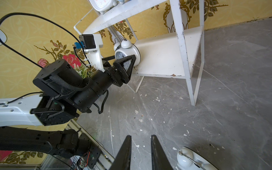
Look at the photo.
1. How far are the pincers' tips from the twin-bell clock located at <129, 49>, in cm?
Approx. 26.6 centimeters
